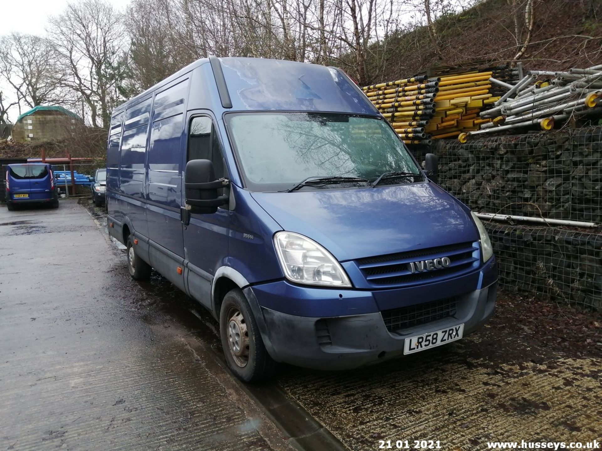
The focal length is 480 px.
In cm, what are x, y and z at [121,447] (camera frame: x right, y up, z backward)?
(-117, -145, -316)

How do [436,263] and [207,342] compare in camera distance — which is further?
[207,342]

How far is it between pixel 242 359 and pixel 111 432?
1099 millimetres

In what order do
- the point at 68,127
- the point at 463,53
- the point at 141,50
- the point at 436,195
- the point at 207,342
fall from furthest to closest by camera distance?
the point at 68,127 → the point at 141,50 → the point at 463,53 → the point at 207,342 → the point at 436,195

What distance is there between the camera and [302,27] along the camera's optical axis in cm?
1262

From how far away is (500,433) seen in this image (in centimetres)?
312

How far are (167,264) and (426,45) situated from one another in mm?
11103

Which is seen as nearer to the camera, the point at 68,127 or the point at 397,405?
the point at 397,405

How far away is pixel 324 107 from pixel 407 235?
5.91 ft

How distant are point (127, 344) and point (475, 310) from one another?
343cm

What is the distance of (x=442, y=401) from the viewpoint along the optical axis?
3.53 meters

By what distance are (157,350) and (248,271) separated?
1760 millimetres

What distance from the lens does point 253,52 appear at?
13945 millimetres

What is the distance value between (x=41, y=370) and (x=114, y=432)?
1.50 metres

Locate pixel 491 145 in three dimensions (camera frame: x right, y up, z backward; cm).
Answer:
(260, 109, -661)

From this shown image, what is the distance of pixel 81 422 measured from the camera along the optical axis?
11.5 feet

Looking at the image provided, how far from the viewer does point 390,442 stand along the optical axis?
3078 mm

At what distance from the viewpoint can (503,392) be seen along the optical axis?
143 inches

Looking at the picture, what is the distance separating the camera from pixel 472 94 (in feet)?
26.0

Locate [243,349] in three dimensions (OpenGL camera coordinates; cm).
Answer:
(-46, -100, -389)

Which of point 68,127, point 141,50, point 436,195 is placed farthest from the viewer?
point 68,127

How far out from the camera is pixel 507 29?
1316 cm

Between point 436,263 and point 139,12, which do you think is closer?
point 436,263
